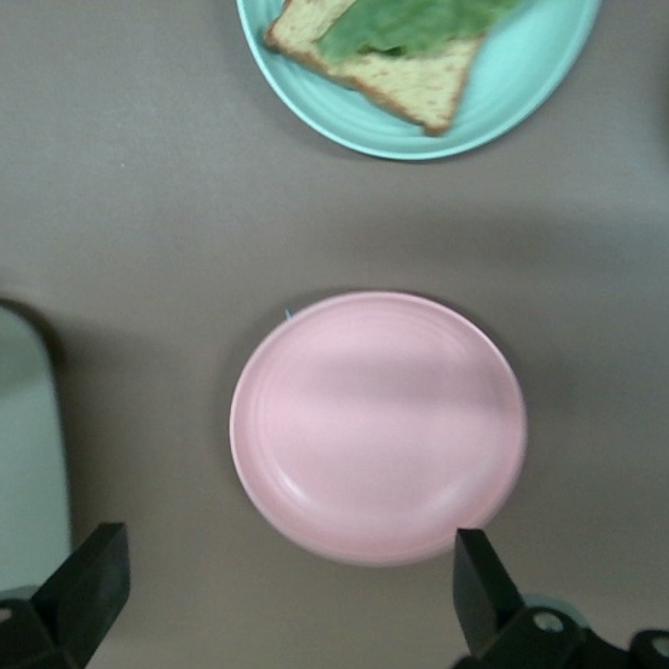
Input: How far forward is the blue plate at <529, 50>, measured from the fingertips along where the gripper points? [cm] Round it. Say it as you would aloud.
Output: Seventeen centimetres.
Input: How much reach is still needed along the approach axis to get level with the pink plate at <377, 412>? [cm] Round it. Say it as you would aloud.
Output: Twenty-three centimetres.
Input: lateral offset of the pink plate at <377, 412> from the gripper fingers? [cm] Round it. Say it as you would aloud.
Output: Five centimetres to the right.
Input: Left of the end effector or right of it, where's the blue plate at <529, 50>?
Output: Right.
